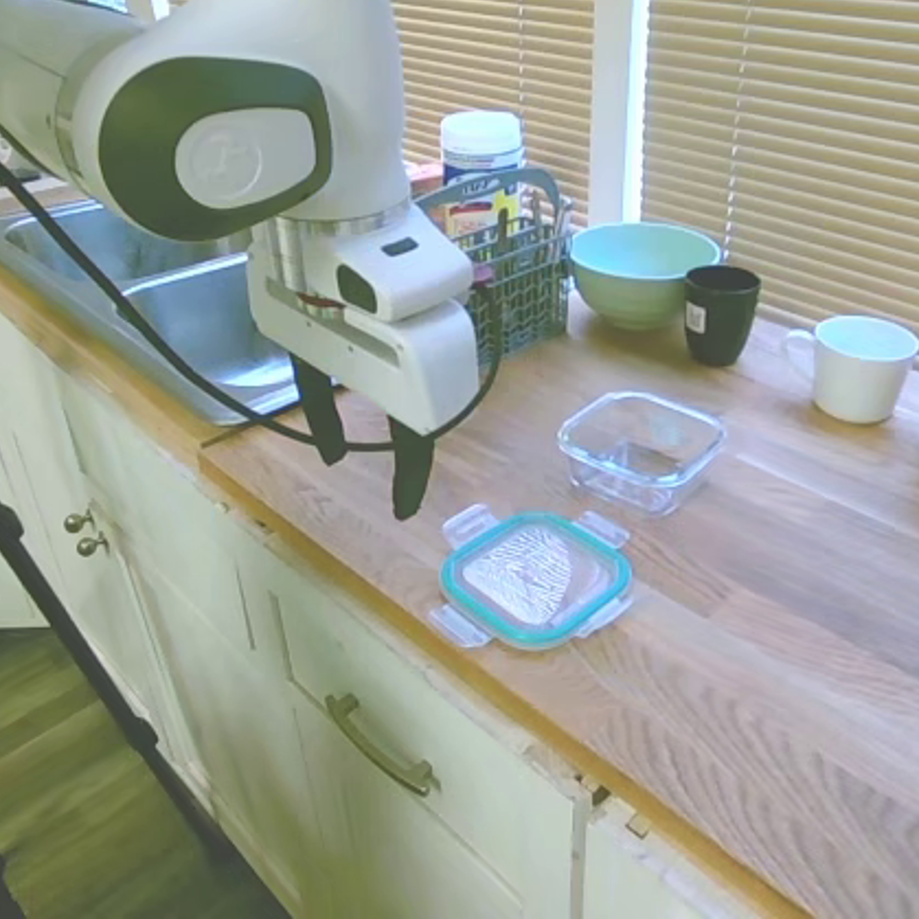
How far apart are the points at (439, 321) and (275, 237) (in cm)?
10.4
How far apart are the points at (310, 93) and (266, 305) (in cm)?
21.3
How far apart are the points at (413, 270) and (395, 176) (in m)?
0.06
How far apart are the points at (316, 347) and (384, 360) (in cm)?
7.4
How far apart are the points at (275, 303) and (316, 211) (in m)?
0.13
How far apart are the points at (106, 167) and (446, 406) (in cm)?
20.5
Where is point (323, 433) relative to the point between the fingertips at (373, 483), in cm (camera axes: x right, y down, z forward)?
-3.6, -3.6, 0.0
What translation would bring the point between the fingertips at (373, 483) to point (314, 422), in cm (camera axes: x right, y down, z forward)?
-4.3, -4.4, 0.1
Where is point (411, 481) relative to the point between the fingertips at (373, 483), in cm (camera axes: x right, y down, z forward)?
3.5, -0.7, -5.5
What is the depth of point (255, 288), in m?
0.58
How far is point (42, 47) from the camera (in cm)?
40.3
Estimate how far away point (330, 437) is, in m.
0.62
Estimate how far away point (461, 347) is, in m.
0.48
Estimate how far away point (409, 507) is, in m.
0.57
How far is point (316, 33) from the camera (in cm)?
40.4
